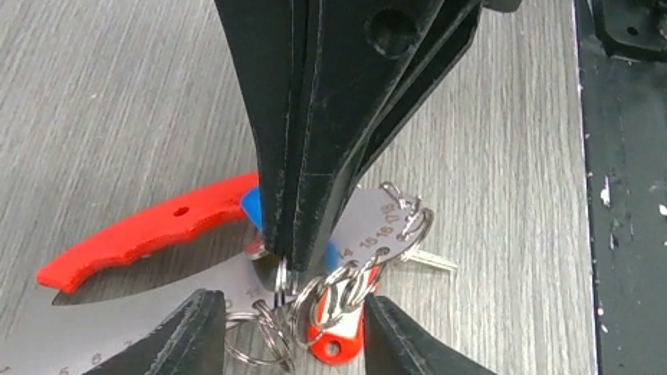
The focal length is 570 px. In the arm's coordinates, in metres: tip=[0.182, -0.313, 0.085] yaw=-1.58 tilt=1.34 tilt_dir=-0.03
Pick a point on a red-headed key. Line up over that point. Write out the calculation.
Red-headed key: pixel (334, 345)
Going straight down, the gripper lands at: (289, 326)
Gap right in the image ~ 0.020 m
Gap up in the image ~ 0.007 m (as if seen from straight overhead; perspective puts the point's pixel below the landing spot)
Image right, in the arm's axes = (cos(yaw), sin(yaw)) = (cos(-1.58), sin(-1.58)) = (-0.009, -1.000)
Image up, in the arm's axes = (-sin(yaw), cos(yaw)) = (1.000, -0.009)
Move = gap right * image right + gap up * image up = 0.020 * (-0.009, -1.000) + 0.007 * (1.000, -0.009) = (0.007, -0.020) m
New position = tip + move = (0.182, -0.313) + (0.007, -0.020) = (0.189, -0.333) m
Distance to move = sqrt(0.007**2 + (-0.020)**2) = 0.021 m
Lined up before the move (within 0.02 m)? 0.021 >= 0.02, so no
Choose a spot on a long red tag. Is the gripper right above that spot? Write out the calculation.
Long red tag: pixel (147, 233)
Going straight down, the gripper lands at: (289, 326)
Gap right in the image ~ -0.051 m
Gap up in the image ~ 0.045 m
Image right, in the arm's axes = (cos(yaw), sin(yaw)) = (cos(-1.58), sin(-1.58)) = (-0.009, -1.000)
Image up, in the arm's axes = (-sin(yaw), cos(yaw)) = (1.000, -0.009)
Move = gap right * image right + gap up * image up = -0.051 * (-0.009, -1.000) + 0.045 * (1.000, -0.009) = (0.045, 0.051) m
New position = tip + move = (0.182, -0.313) + (0.045, 0.051) = (0.227, -0.262) m
Distance to move = sqrt(0.045**2 + 0.051**2) = 0.068 m
Lined up (within 0.02 m)? 0.068 >= 0.02, so no
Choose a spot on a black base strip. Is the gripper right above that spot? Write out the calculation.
Black base strip: pixel (664, 219)
Going straight down, the gripper lands at: (289, 326)
Gap right in the image ~ 0.176 m
Gap up in the image ~ 0.071 m
Image right, in the arm's axes = (cos(yaw), sin(yaw)) = (cos(-1.58), sin(-1.58)) = (-0.009, -1.000)
Image up, in the arm's axes = (-sin(yaw), cos(yaw)) = (1.000, -0.009)
Move = gap right * image right + gap up * image up = 0.176 * (-0.009, -1.000) + 0.071 * (1.000, -0.009) = (0.069, -0.177) m
New position = tip + move = (0.182, -0.313) + (0.069, -0.177) = (0.251, -0.490) m
Distance to move = sqrt(0.069**2 + (-0.177)**2) = 0.190 m
Lined up (within 0.02 m)? 0.190 >= 0.02, so no
